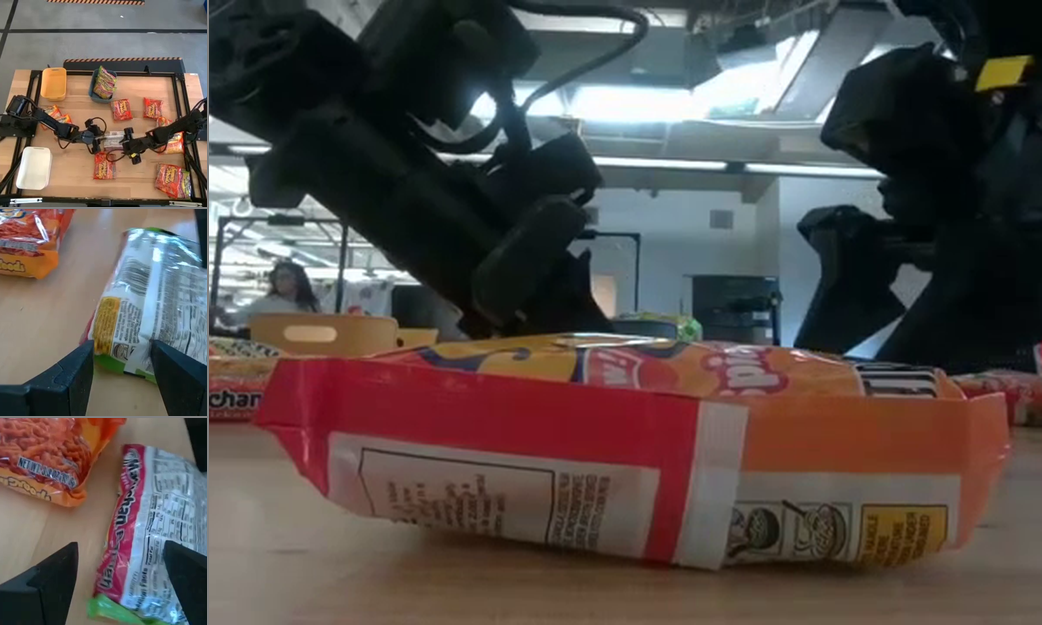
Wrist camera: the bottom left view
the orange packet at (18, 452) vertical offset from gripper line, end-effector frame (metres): up by 0.06
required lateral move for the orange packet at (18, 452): left
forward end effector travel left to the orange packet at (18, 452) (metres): 0.02
